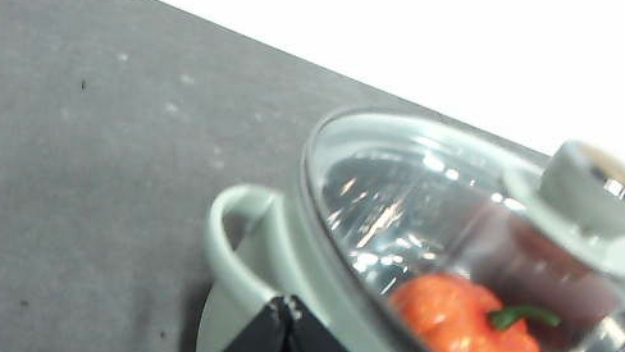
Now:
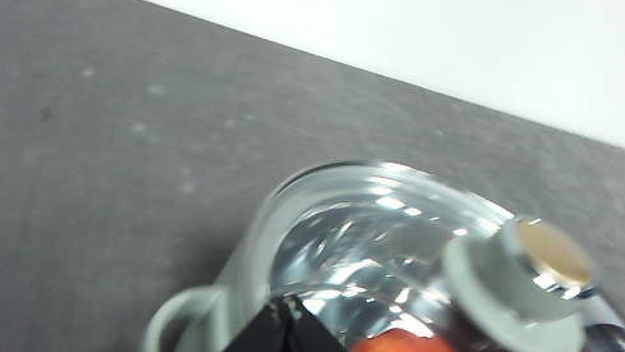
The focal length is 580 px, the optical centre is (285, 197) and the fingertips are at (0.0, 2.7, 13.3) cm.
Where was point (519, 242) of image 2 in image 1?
[583, 155]
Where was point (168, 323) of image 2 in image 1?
[229, 212]
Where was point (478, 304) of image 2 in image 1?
[545, 219]
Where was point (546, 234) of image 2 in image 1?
[605, 154]
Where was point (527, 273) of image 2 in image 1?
[598, 180]
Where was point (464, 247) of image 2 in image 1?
[522, 177]
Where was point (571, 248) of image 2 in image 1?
out of view
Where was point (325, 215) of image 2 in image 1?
[360, 177]
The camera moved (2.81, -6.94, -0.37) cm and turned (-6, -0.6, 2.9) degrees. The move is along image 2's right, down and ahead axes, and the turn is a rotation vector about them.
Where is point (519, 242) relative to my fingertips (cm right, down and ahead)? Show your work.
Match in image 1: (583, 155)
Lens distortion: small
With the camera's turn undone = (583, 155) rotated by (6, 0.6, -2.9) degrees = (591, 77)
Disparity in y = 77 - 242 = -165 px
Pixels from centre = 77 - 197 = -120 px
Depth = (focal length * move down - pixels from centre * move ahead) / disparity = (580 * (-6.94) - (-120) * (-0.37)) / (-165) = (-4025.2 - 44.4) / (-165) = -4069.6 / (-165) = 24.7 cm
Right of the camera = (x - centre x) * depth / focal length = (519 - 285) * 24.7 / 580 = 10.0 cm
Down from the camera = (y - centre y) * depth / focal length = (242 - 197) * 24.7 / 580 = 1.9 cm
Offset = (right, down, depth) - fingertips = (10.0, 1.9, 24.7) - (0.0, 2.7, 13.3) = (10.0, -0.8, 11.4) cm
Between the fingers? no
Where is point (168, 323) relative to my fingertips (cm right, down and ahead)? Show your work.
Match in image 1: (229, 212)
Lens distortion: small
With the camera's turn undone = (229, 212) rotated by (6, 0.6, -2.9) degrees = (234, 154)
Disparity in y = 154 - 323 = -169 px
Pixels from centre = 154 - 197 = -43 px
Depth = (focal length * move down - pixels from centre * move ahead) / disparity = (580 * (-6.94) - (-43) * (-0.37)) / (-169) = (-4025.2 - 15.91) / (-169) = -4041.11 / (-169) = 23.9 cm
Right of the camera = (x - centre x) * depth / focal length = (168 - 285) * 23.9 / 580 = -4.8 cm
Down from the camera = (y - centre y) * depth / focal length = (323 - 197) * 23.9 / 580 = 5.2 cm
Offset = (right, down, depth) - fingertips = (-4.8, 5.2, 23.9) - (0.0, 2.7, 13.3) = (-4.8, 2.5, 10.6) cm
Between the fingers? no
